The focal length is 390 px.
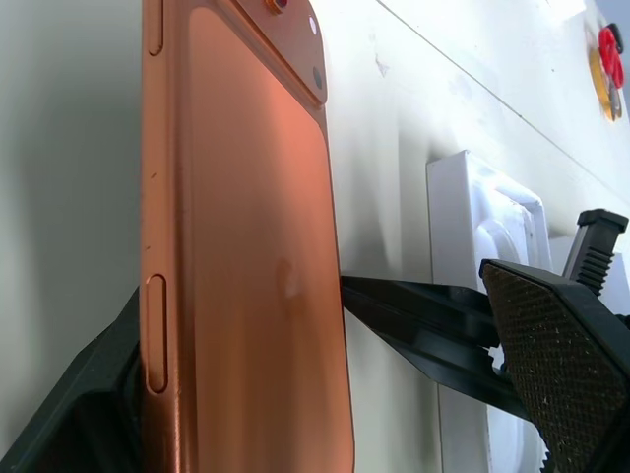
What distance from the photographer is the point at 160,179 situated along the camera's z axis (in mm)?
60

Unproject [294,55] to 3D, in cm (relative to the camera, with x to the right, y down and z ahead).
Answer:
(-0.6, -5.7, 12.2)

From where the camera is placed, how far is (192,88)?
0.214 feet

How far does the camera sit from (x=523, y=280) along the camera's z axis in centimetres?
8.1

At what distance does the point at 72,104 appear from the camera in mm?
93

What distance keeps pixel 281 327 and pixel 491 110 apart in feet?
0.859

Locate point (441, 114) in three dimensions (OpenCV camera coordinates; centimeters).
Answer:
(7.5, -7.3, 23.1)

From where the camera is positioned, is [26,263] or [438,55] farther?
[438,55]

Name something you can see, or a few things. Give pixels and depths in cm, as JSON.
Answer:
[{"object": "phone", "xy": [245, 245], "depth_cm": 8.0}]

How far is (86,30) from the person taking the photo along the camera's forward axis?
0.321ft

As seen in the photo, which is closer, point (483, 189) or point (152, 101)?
point (152, 101)

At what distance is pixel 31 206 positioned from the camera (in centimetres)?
8.5

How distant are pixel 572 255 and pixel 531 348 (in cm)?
9.1

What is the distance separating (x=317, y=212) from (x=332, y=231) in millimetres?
12

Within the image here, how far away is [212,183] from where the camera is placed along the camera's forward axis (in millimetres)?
68

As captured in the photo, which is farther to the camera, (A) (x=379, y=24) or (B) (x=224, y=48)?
(A) (x=379, y=24)

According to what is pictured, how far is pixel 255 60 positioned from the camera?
3.86 inches

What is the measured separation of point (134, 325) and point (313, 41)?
11.3cm
